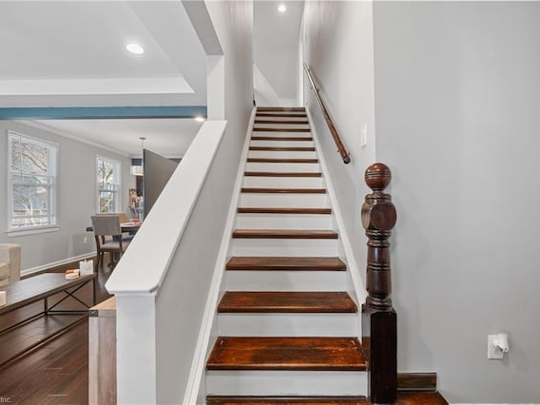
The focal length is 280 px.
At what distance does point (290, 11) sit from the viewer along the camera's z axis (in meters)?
4.78

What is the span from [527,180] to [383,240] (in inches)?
30.4

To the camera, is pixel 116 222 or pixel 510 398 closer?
pixel 510 398

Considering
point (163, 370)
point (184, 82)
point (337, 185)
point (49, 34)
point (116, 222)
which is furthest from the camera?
point (116, 222)

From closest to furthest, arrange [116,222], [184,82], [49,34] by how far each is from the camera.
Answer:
1. [49,34]
2. [184,82]
3. [116,222]

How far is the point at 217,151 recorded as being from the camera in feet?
5.61

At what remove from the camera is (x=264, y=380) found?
1295mm

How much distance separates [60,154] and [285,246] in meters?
5.95

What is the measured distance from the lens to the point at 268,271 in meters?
1.76

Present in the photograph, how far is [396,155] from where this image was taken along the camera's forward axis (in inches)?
50.8

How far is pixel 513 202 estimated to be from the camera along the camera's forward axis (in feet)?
4.16

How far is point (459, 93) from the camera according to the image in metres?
1.28

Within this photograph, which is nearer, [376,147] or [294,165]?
[376,147]

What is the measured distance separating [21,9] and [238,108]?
1942 millimetres

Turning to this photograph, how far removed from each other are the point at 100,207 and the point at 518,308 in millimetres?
7870

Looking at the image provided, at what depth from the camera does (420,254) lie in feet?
4.20

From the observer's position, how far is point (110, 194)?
7482 mm

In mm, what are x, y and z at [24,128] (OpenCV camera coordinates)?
(-4299, -1294, 5063)

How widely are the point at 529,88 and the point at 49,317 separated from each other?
4.36 meters

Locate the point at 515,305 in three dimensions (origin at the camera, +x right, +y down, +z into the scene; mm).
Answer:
(1168, 490, 1263)

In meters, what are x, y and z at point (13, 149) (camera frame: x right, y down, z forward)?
(-4.37, -0.90, 4.94)

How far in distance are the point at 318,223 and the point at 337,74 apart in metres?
1.18

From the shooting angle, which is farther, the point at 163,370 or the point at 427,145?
the point at 427,145
